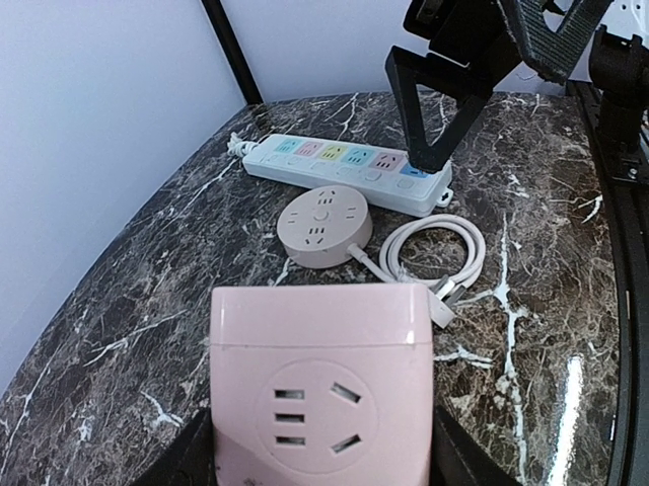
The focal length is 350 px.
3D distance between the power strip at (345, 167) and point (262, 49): 515 millimetres.
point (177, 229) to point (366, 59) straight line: 498 millimetres.
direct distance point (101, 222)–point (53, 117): 210 millimetres.
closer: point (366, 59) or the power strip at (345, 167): The power strip at (345, 167).
